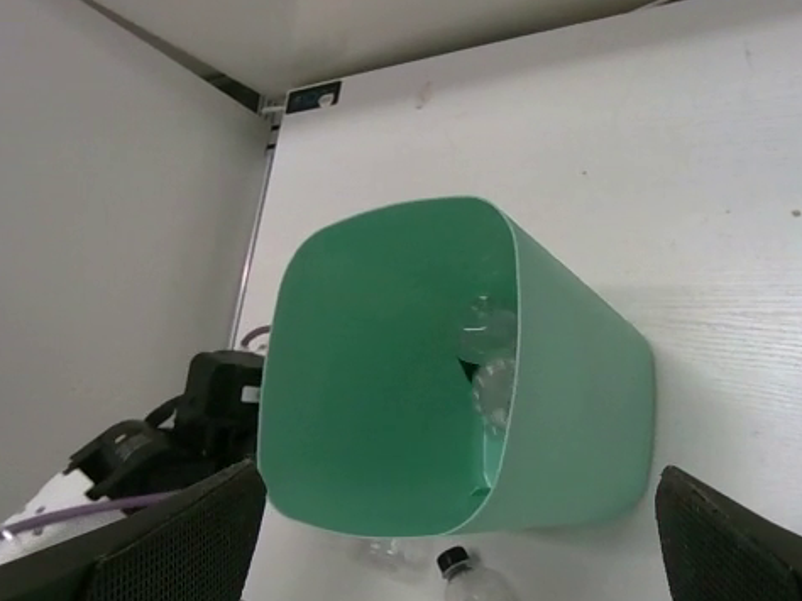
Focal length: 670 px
remaining TCP advance to the smooth mint bin at (x=579, y=407) - 17.8 cm
the smooth mint bin at (x=579, y=407) horizontal side vs hand - Right
